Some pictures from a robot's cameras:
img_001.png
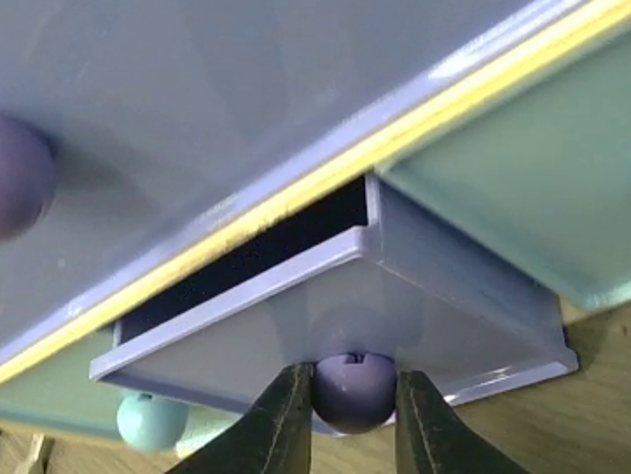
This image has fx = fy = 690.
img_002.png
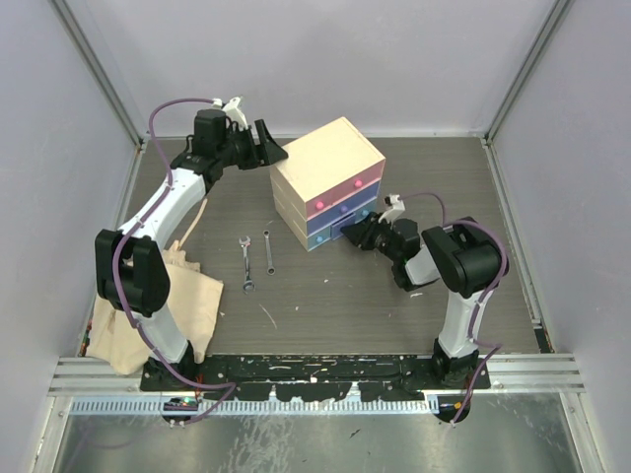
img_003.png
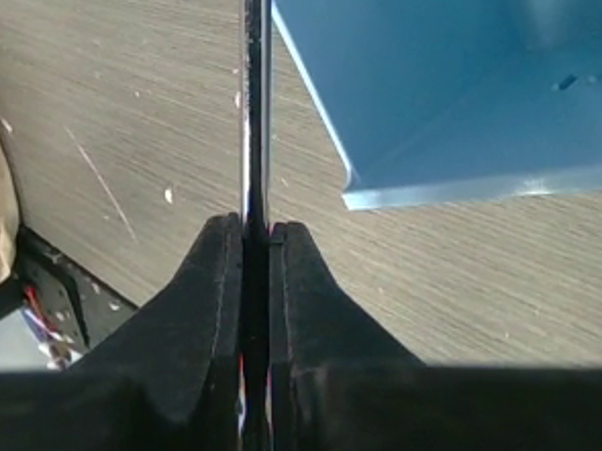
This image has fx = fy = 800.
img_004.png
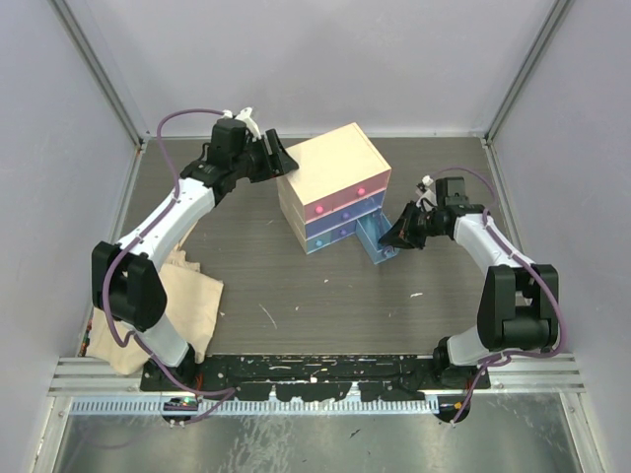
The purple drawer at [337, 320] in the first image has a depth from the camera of 12.9 centimeters.
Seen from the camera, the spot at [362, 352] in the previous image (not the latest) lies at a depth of 8.5 centimeters.
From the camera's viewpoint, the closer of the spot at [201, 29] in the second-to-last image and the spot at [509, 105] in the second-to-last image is the spot at [509, 105] in the second-to-last image.
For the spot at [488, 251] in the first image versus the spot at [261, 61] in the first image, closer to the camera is the spot at [261, 61] in the first image.
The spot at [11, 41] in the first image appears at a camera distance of 8.8 centimeters.
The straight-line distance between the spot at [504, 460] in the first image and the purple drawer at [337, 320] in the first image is 4.8 centimeters.
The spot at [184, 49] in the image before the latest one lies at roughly 32.9 centimeters from the camera.
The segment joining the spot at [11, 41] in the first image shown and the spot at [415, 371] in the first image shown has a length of 9.3 centimeters.
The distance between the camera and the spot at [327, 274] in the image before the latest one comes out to 11.0 centimeters.
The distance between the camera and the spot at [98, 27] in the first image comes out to 8.7 centimeters.
